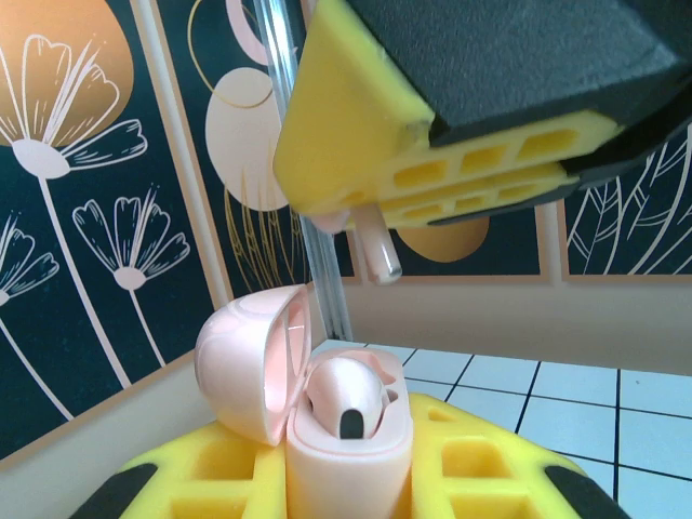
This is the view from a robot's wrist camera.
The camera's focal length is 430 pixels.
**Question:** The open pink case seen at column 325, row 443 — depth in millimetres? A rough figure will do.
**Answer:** roughly 68 millimeters

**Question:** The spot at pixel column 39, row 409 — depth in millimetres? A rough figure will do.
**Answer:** roughly 472 millimeters

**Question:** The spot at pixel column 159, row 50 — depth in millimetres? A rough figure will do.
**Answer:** roughly 606 millimeters

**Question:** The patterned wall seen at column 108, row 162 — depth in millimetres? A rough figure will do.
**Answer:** roughly 543 millimeters

